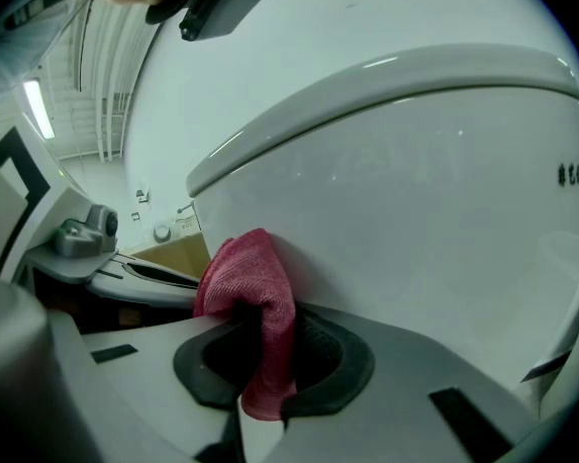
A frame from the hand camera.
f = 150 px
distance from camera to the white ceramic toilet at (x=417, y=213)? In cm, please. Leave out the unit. 5.6
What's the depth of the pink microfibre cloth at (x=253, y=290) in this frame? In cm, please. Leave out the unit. 8.4
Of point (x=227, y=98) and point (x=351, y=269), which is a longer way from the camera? point (x=227, y=98)
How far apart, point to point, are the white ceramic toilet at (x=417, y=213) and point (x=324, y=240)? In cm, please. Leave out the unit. 4.7
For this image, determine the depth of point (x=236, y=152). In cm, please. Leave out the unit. 9.8
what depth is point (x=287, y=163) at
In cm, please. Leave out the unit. 8.2
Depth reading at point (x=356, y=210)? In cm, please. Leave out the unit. 7.1
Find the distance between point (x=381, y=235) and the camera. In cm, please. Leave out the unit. 6.7
